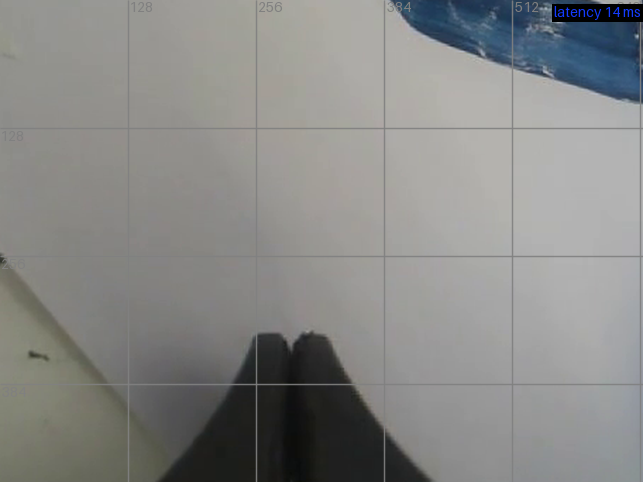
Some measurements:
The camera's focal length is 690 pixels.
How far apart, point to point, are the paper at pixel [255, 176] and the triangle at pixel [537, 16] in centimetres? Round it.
Roughly 10 cm in a straight line.

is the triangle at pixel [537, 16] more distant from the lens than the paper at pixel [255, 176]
Yes

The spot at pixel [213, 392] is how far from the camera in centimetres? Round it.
Depth: 13 cm.

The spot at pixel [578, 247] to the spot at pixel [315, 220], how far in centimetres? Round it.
roughly 7 cm

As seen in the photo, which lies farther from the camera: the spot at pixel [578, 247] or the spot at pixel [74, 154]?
The farther one is the spot at pixel [578, 247].

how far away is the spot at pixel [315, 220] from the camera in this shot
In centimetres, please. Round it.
Maybe 14 cm.

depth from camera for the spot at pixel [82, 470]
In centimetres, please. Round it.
It's about 12 cm away.

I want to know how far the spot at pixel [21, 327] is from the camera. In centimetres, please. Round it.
Roughly 11 cm.

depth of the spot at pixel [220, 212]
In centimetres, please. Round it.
It's about 13 cm away.

